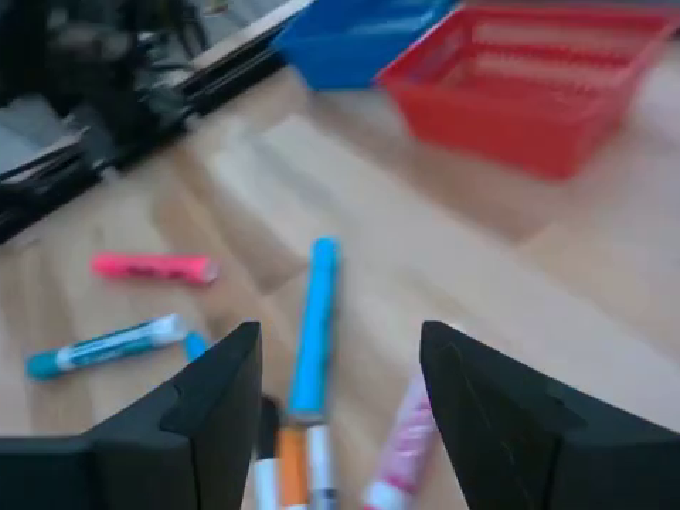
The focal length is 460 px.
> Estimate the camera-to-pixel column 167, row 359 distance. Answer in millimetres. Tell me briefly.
About 294 millimetres from the camera.
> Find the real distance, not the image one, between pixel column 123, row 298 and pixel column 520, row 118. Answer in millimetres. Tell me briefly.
They're about 306 millimetres apart.
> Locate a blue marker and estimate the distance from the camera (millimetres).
column 310, row 325, 261 millimetres
